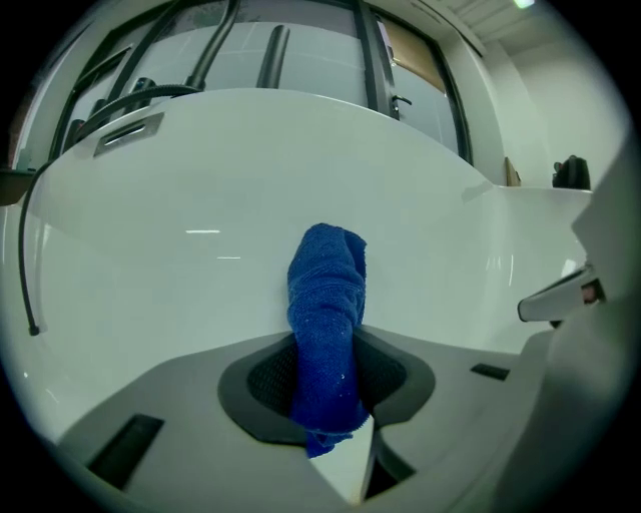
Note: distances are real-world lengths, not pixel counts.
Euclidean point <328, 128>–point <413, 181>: 10.4 centimetres
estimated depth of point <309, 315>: 9.1 centimetres
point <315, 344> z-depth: 8.3 centimetres
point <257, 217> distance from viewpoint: 10.0 centimetres
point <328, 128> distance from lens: 11.3 centimetres
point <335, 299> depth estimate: 9.4 centimetres
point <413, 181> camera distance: 14.0 centimetres
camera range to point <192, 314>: 8.6 centimetres
